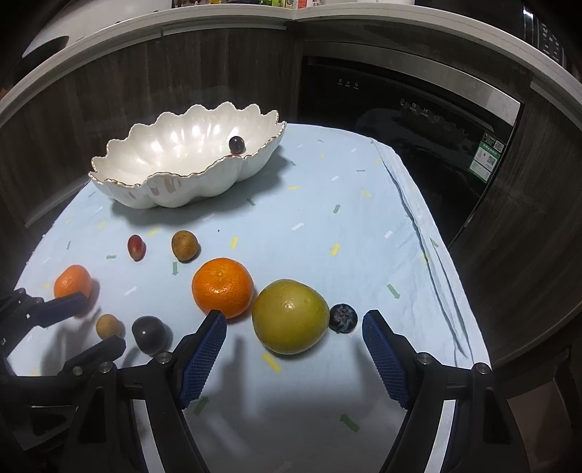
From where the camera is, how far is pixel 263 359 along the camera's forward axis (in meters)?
0.138

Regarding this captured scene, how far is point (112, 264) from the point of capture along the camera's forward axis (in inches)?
6.96

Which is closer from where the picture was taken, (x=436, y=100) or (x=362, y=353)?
(x=362, y=353)

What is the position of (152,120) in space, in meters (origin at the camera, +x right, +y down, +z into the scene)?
(-0.374, -0.347, 0.438)

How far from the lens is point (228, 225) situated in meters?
0.223

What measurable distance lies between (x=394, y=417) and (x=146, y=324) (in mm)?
179

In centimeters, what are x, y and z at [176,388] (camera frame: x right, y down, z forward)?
(-4.1, 4.8, 6.0)

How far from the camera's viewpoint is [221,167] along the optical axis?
0.613ft

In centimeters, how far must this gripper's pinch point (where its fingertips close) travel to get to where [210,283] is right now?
5.9

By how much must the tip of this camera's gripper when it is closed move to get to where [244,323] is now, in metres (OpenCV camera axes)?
(-0.036, 0.016, 0.025)

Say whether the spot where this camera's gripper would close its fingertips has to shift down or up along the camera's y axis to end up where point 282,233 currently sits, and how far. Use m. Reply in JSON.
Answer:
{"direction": "up", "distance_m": 0.053}

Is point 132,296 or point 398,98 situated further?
point 398,98

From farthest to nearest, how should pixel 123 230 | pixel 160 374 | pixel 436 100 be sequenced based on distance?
pixel 436 100, pixel 123 230, pixel 160 374

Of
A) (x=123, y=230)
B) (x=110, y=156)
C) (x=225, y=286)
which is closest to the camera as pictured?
(x=225, y=286)

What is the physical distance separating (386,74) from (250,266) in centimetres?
47.8

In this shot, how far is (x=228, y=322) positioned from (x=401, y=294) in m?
0.142

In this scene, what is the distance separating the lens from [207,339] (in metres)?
0.090

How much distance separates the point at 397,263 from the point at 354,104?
1.488ft

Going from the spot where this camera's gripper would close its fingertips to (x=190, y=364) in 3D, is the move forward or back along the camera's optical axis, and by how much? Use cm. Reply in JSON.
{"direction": "back", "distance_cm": 5.8}

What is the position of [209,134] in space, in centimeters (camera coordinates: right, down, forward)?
(-15.0, -20.8, 34.5)

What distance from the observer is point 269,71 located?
1.688 ft

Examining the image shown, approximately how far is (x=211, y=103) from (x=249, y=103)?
121mm

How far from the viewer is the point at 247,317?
0.158 m

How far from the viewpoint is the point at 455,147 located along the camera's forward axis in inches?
11.91

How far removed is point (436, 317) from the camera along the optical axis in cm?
15.8

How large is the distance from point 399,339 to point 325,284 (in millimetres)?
99

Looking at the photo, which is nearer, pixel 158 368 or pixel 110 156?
pixel 158 368
